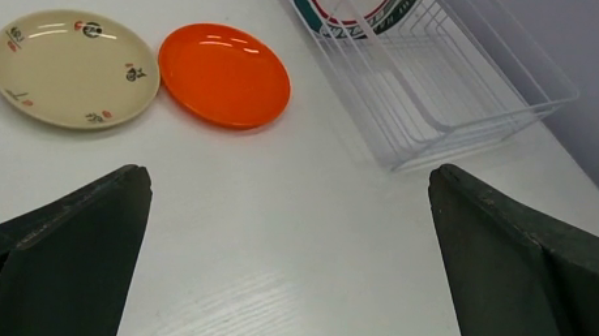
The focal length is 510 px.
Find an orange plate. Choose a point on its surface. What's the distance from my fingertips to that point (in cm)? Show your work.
Where the fingertips would meet: pixel (289, 169), depth ≈ 14.9 cm
Orange plate: pixel (225, 77), depth ≈ 57.8 cm
Ahead = object depth - fingertip depth = 57.8 - 14.9 = 42.9 cm
Right of the fingertips ≈ -8.9 cm
Down from the fingertips ≈ -5.8 cm
Straight-line distance = sqrt(ahead^2 + right^2 + down^2) = sqrt(42.9^2 + (-8.9)^2 + (-5.8)^2) = 44.2 cm
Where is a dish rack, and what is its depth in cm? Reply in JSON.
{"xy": [437, 87], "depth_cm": 75.5}
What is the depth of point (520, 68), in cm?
89.2
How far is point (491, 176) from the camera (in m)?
0.68
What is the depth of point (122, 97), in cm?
50.0
